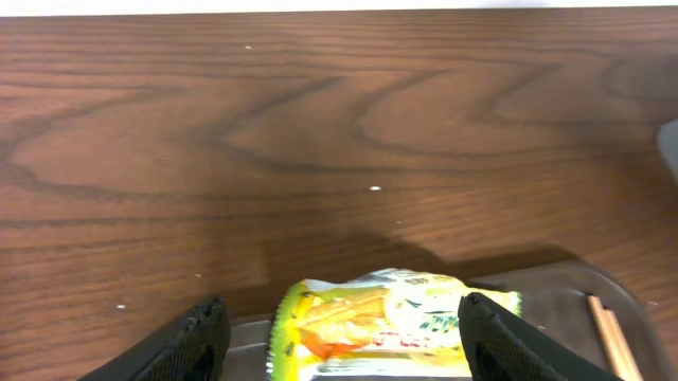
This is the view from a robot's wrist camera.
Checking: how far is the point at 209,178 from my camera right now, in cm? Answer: 20 centimetres
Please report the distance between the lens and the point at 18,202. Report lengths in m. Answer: 0.18 metres
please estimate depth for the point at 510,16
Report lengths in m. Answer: 0.31 metres
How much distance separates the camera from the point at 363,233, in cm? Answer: 21 centimetres
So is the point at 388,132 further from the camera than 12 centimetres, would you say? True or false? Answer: True
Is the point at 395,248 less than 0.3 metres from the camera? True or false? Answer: True
